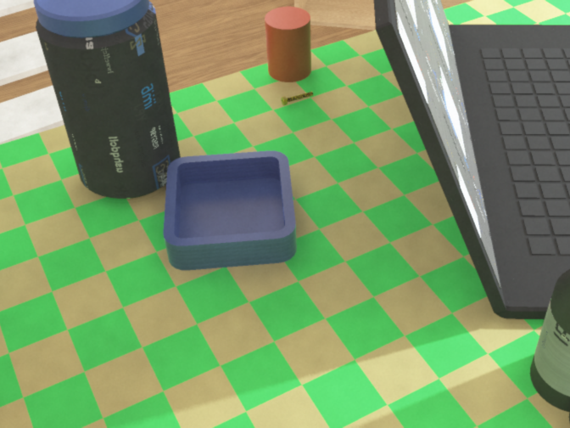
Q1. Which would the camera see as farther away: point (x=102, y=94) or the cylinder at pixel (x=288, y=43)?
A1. cylinder at pixel (x=288, y=43)

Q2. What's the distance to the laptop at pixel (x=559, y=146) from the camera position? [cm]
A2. 59.6

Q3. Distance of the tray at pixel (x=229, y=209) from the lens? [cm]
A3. 57.3

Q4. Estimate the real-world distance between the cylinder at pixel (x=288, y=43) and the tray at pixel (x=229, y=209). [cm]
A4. 18.0

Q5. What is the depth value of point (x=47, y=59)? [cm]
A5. 51.8

